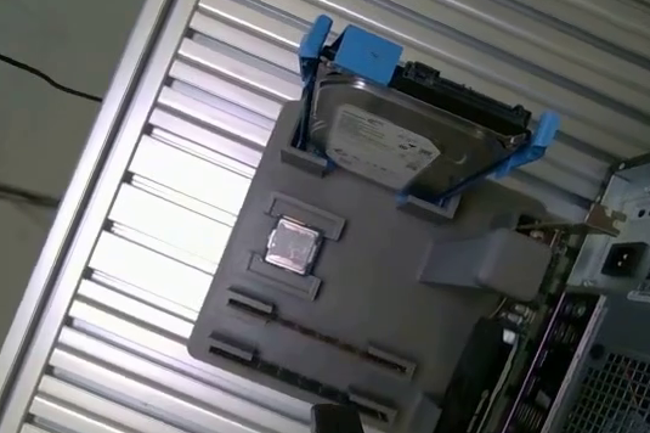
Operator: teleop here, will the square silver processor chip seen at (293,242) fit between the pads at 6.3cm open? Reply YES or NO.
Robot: YES
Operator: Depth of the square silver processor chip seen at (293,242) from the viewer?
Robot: Somewhere near 34.7cm.
